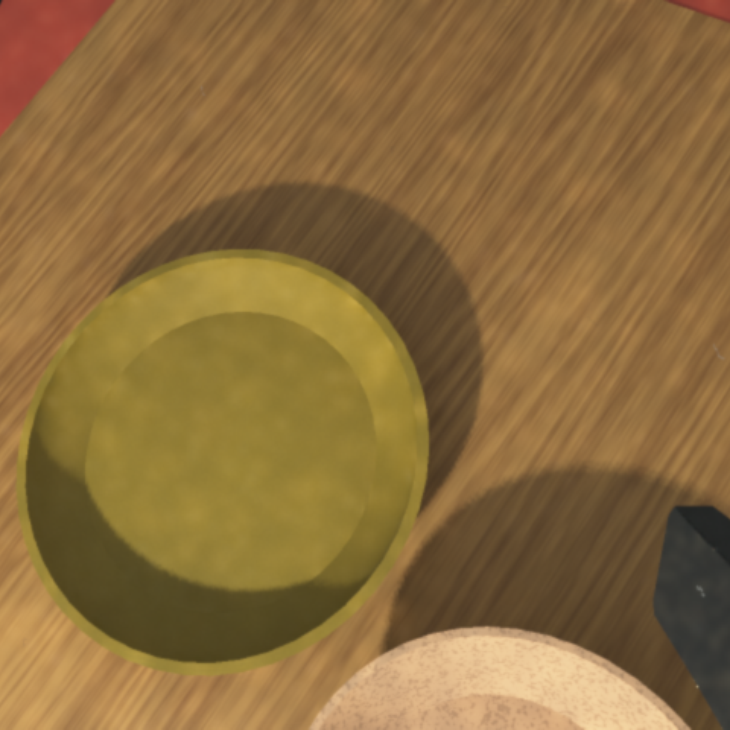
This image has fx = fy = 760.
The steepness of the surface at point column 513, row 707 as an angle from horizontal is 0°.
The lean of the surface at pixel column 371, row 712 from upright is 31°.
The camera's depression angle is 69°.
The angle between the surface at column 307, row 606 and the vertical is 53°.
